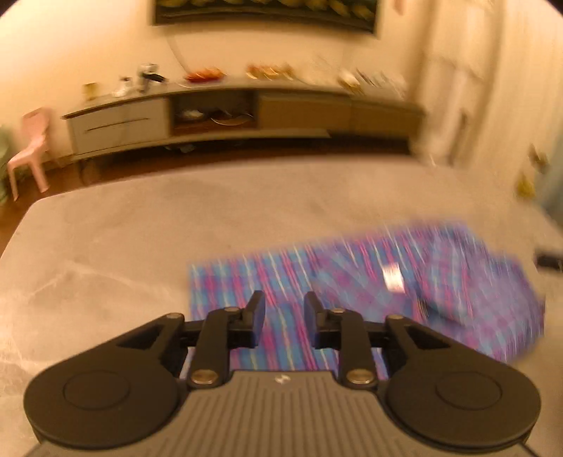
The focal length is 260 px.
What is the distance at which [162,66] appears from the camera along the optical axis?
120.4 cm

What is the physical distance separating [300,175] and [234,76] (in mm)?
1366

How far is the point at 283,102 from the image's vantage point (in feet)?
4.141

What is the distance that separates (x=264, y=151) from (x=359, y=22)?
1.098 m

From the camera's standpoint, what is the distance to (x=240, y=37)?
1.224m

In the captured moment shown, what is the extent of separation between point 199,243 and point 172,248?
0.031 metres

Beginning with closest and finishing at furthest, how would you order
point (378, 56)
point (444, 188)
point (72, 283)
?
point (72, 283)
point (444, 188)
point (378, 56)

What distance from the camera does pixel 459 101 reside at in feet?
4.440

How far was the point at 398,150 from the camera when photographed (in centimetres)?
169.8

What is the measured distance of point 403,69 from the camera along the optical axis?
62.12 inches

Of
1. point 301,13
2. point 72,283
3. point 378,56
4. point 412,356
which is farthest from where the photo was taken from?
point 378,56

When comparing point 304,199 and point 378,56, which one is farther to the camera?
point 378,56

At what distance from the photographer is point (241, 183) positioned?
37.7cm

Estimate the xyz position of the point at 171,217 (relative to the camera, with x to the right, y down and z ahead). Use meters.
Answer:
(-0.142, -0.023, 0.305)

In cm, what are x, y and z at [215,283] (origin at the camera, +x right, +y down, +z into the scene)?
(-6.4, 4.4, 23.5)

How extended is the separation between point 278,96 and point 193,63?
60.5 centimetres

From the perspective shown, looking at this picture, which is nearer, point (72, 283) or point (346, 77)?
point (72, 283)

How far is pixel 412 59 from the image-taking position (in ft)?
5.018

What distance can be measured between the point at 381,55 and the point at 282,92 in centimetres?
92.7

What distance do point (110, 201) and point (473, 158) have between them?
2.137 meters

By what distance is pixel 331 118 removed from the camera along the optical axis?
1.388 meters

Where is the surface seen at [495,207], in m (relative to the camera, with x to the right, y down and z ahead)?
(0.450, -0.061, 0.424)

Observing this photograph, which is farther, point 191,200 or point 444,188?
point 444,188
